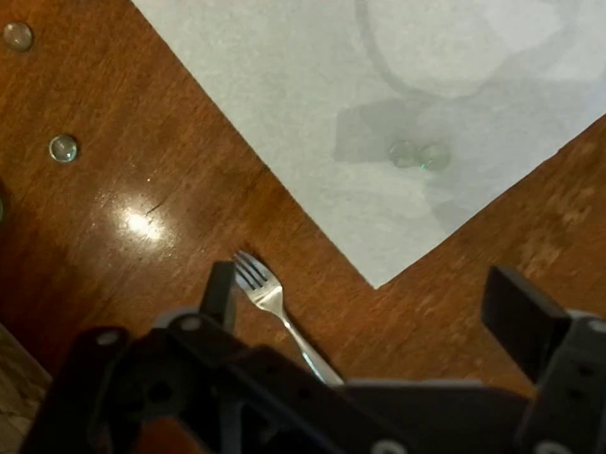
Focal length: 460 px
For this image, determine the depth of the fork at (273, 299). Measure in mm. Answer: 345 mm
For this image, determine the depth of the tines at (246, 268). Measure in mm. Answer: 339 mm
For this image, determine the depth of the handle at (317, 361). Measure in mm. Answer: 355 mm
